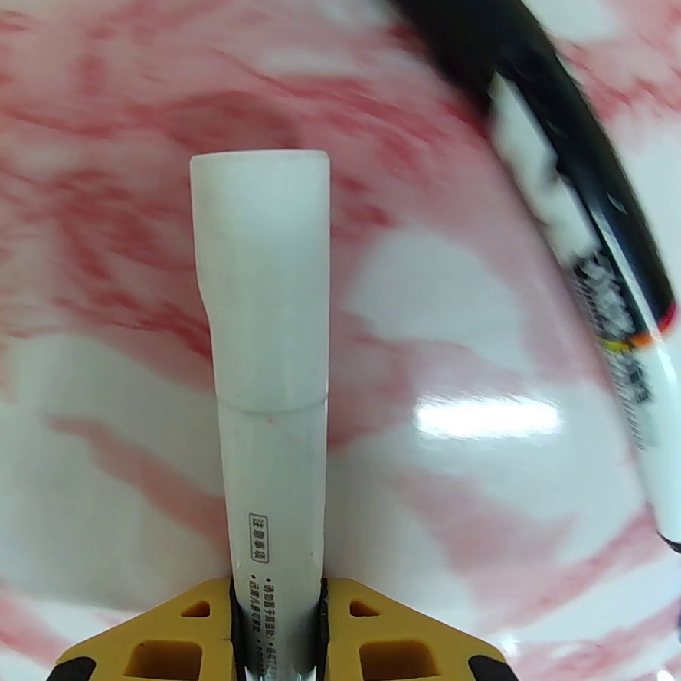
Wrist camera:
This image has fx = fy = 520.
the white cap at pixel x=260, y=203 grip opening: 1.6 centimeters
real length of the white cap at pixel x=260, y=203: 3.1 centimeters
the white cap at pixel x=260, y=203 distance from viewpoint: 5.5 centimeters
